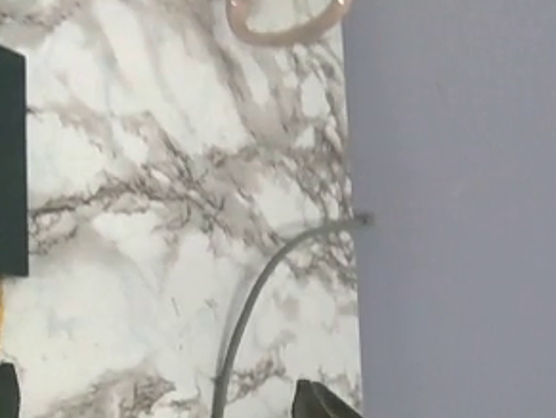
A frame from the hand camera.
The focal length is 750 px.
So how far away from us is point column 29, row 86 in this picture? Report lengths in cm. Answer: 37cm
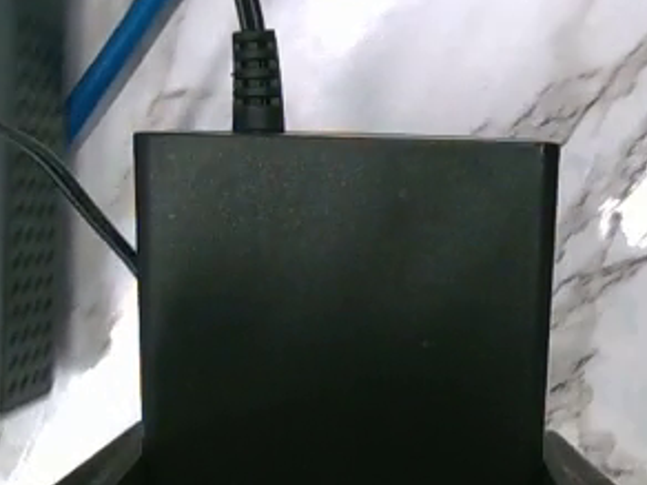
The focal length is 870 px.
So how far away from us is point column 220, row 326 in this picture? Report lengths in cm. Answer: 12cm
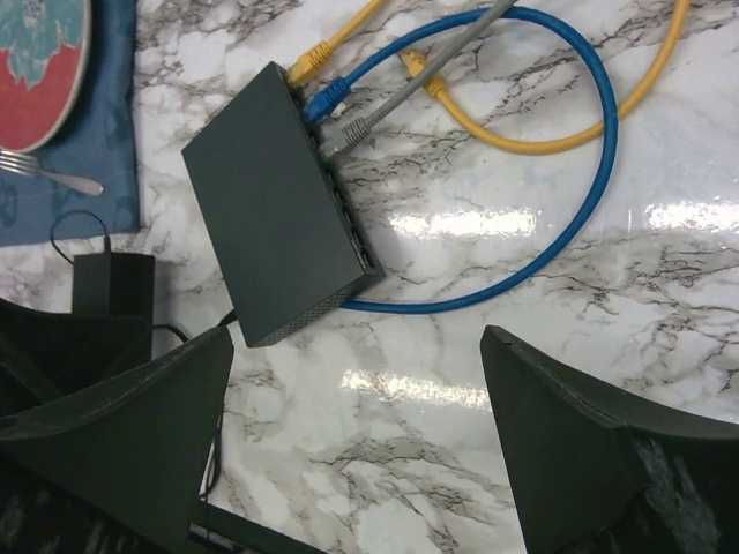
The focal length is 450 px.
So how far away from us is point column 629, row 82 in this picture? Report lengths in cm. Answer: 22cm
